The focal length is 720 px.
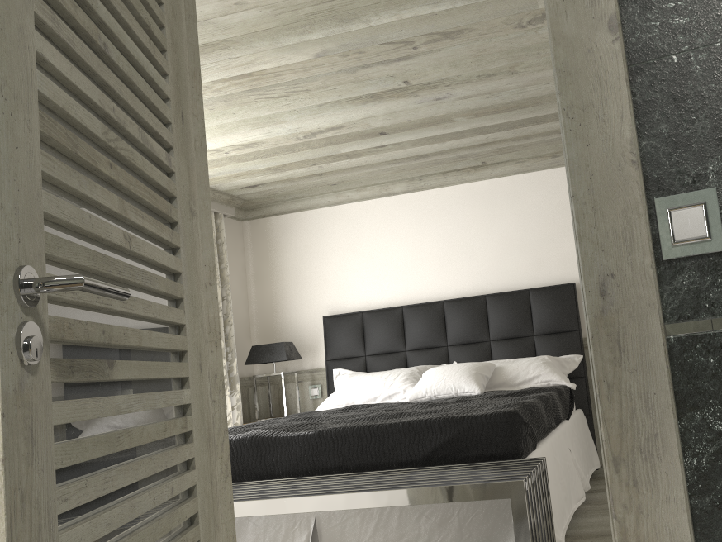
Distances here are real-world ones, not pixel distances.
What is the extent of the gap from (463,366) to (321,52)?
8.93 ft

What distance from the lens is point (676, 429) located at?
1350 millimetres

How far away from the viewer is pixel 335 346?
22.6 feet

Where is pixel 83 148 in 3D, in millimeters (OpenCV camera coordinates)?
(-489, -219, 1397)

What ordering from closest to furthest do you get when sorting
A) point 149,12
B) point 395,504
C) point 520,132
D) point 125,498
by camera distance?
1. point 125,498
2. point 149,12
3. point 395,504
4. point 520,132

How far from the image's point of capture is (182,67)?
216cm

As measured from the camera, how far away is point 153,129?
6.02ft

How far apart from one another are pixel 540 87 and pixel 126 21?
347 centimetres

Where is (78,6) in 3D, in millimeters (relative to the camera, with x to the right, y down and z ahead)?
(-513, -489, 1446)

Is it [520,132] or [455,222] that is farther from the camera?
[455,222]

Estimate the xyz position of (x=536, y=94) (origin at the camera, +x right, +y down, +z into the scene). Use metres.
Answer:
(1.19, -1.20, 4.80)

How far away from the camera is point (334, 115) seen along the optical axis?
16.3ft

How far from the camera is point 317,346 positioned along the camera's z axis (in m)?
7.11

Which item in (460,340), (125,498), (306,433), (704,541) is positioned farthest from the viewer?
(460,340)

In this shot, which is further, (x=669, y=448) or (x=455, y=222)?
(x=455, y=222)

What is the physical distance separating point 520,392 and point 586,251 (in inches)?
138

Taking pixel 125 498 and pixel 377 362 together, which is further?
pixel 377 362

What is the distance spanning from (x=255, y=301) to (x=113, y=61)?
5.87 m

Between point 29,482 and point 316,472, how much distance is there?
286cm

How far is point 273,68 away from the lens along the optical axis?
4.19 metres

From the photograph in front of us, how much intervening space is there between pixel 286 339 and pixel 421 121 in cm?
292

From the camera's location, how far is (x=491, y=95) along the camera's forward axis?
4.77 meters

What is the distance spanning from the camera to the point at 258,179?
643 centimetres
